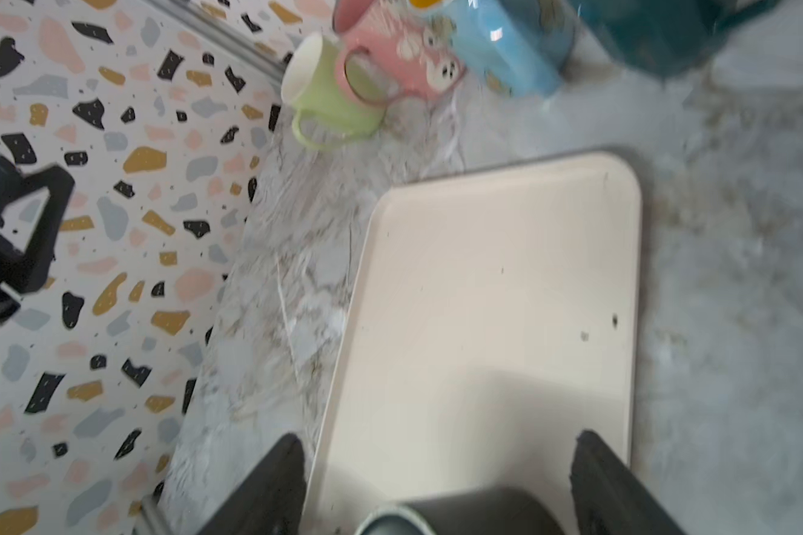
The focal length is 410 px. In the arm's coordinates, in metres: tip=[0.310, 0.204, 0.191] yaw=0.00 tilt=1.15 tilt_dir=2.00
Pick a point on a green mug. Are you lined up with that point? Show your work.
Green mug: at (347, 117)
Going straight down, the gripper lands at: (668, 458)
Gap right in the image ≈ -0.241 m
Gap up in the image ≈ 0.327 m
Image right, in the arm's axes = (cos(yaw), sin(yaw)) = (cos(0.00), sin(0.00)) = (1.000, 0.000)
Image up, in the arm's axes = (-sin(yaw), cos(yaw)) = (0.000, 1.000)
Move = gap right × image right + gap up × image up = -0.241 × (1.000, 0.000) + 0.327 × (0.000, 1.000) = (-0.241, 0.327) m
Target = tip + move = (0.310, 0.204) + (-0.241, 0.327) = (0.069, 0.531) m
Distance to move = √((-0.241)² + 0.327²) = 0.406 m
Lined up (within 0.02 m)? 0.406 ≥ 0.02, so no
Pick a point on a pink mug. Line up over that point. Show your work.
Pink mug: at (380, 31)
Going straight down, the gripper lands at: (668, 458)
Gap right in the image ≈ -0.121 m
Gap up in the image ≈ 0.309 m
Image right, in the arm's axes = (cos(yaw), sin(yaw)) = (cos(0.00), sin(0.00)) = (1.000, 0.000)
Image up, in the arm's axes = (-sin(yaw), cos(yaw)) = (0.000, 1.000)
Move = gap right × image right + gap up × image up = -0.121 × (1.000, 0.000) + 0.309 × (0.000, 1.000) = (-0.121, 0.309) m
Target = tip + move = (0.310, 0.204) + (-0.121, 0.309) = (0.189, 0.513) m
Distance to move = √((-0.121)² + 0.309²) = 0.332 m
Already lined up (within 0.02 m)? 0.332 ≥ 0.02, so no
